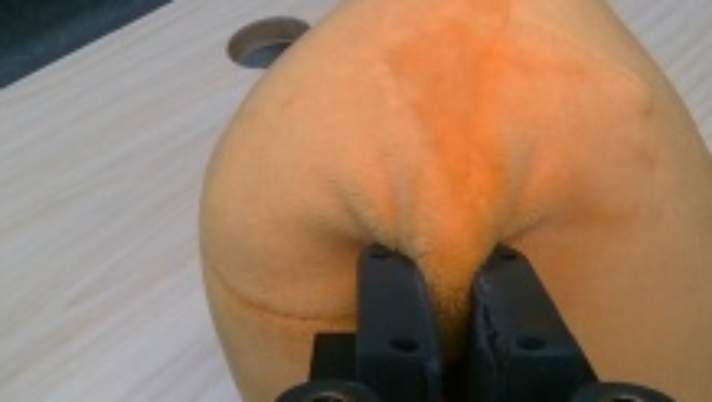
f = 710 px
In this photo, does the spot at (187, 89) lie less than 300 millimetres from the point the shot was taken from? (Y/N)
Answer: N.
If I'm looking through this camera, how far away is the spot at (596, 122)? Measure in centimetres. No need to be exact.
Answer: 10 centimetres.
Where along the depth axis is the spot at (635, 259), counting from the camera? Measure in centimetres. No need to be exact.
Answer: 11 centimetres.
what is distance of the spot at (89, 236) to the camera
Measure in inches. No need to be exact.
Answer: 13 inches.
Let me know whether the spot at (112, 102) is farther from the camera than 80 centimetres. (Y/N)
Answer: N.
